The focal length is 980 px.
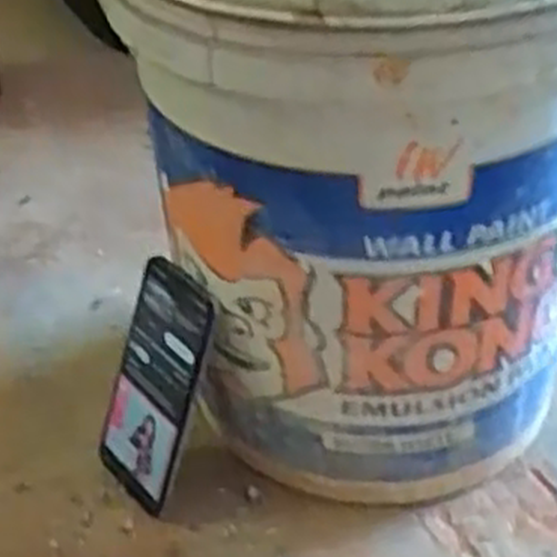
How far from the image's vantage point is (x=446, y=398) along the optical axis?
0.609m

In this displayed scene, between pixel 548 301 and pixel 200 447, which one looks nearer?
pixel 548 301

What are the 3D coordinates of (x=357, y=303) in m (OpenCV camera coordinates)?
(0.043, 0.013, 0.551)

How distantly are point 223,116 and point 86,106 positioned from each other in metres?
0.672

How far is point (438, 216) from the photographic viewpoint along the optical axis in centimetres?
51.9

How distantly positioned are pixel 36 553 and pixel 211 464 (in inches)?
5.12

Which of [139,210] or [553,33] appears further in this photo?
[139,210]

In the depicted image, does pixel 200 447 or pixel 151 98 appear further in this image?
pixel 200 447

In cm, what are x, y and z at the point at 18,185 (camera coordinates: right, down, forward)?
(-26.5, -9.4, 98.4)

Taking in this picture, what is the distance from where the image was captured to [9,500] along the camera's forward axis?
68.1 cm

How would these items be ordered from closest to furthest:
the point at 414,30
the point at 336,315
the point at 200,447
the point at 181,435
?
the point at 414,30, the point at 336,315, the point at 181,435, the point at 200,447

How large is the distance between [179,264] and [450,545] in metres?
0.245

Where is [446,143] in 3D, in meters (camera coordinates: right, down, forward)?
(0.083, -0.067, 0.488)

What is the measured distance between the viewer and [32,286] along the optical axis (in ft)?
2.795

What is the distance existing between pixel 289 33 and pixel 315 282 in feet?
0.497

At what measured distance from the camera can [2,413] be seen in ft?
2.434

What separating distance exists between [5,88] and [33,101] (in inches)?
1.57

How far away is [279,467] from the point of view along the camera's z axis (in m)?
0.673

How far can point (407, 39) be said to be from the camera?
0.443 meters

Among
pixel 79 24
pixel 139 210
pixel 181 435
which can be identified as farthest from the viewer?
pixel 79 24

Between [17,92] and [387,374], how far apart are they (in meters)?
0.725

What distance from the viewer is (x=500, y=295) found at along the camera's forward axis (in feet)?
1.865

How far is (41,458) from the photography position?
0.701 metres
